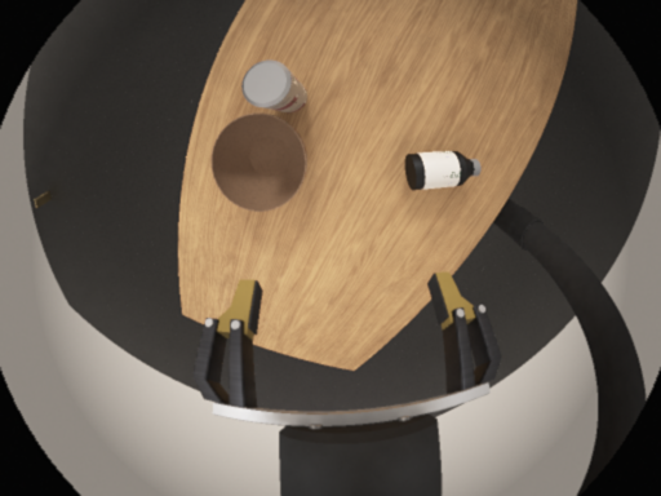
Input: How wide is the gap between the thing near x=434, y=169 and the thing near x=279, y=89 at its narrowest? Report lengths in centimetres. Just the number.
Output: 17.4
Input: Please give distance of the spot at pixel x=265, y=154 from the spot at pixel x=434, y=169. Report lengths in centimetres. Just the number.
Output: 26.5
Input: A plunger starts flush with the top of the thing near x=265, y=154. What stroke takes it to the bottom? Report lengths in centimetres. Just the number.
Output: 6.8
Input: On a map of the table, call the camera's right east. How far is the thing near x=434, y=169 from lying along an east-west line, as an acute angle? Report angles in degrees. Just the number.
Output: 11
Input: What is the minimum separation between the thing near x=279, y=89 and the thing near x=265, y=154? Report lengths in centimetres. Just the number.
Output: 0.7
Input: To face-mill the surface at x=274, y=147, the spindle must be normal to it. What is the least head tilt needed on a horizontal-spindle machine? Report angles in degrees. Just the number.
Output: 90
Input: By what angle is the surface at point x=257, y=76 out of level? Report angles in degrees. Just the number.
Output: 1
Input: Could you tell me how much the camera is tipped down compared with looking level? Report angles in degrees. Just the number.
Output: 58
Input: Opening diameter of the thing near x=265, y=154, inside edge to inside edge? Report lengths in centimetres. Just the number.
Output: 13.8
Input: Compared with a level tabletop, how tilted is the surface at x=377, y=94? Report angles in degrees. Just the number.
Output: 0
